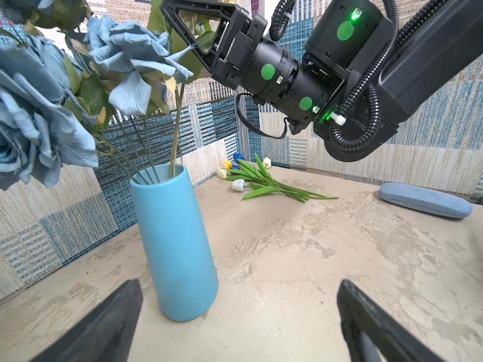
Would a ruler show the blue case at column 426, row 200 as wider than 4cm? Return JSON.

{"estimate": true}

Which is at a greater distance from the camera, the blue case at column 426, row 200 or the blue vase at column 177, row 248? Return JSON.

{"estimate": "blue case"}

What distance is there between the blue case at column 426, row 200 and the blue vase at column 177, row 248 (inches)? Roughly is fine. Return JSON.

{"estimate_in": 21}

